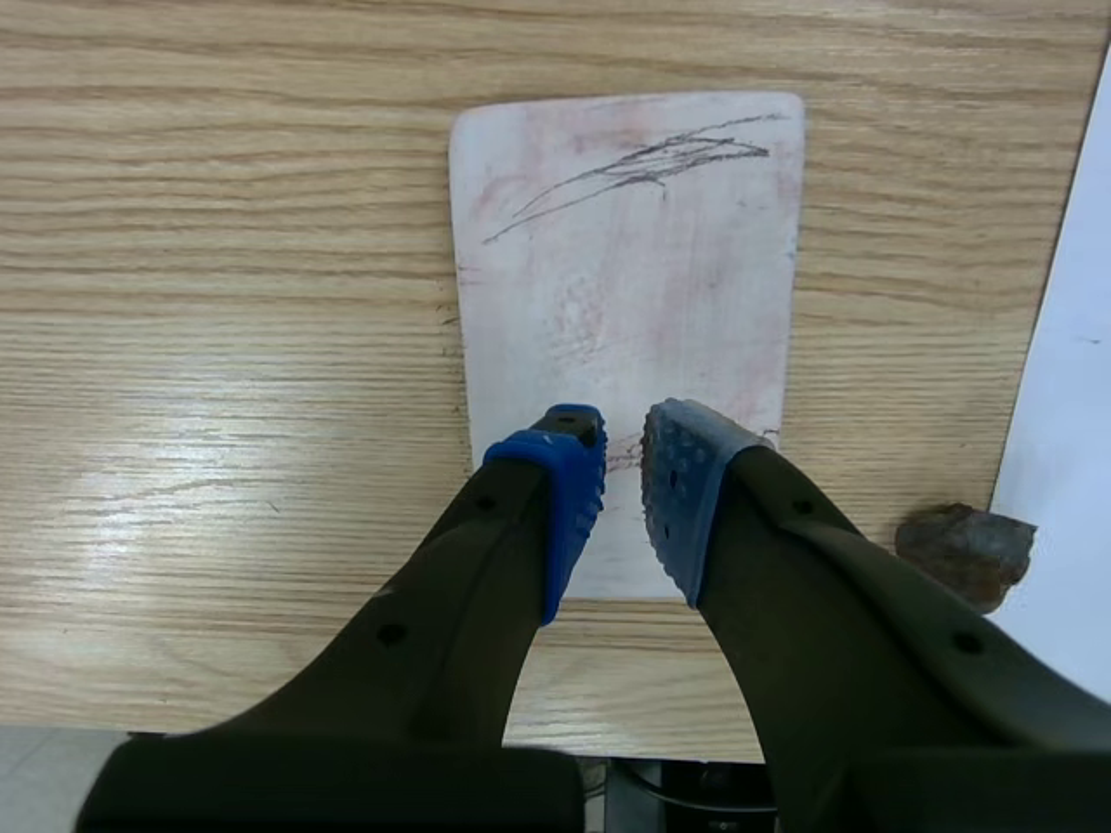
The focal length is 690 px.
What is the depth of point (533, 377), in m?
0.123
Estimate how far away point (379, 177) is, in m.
0.125
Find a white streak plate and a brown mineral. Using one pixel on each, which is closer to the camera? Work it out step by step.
White streak plate: at (625, 262), depth ~ 11.5 cm
Brown mineral: at (964, 552), depth ~ 13.7 cm
Comparison: 11.5 < 13.7
Closer: white streak plate
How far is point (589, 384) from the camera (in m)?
0.123
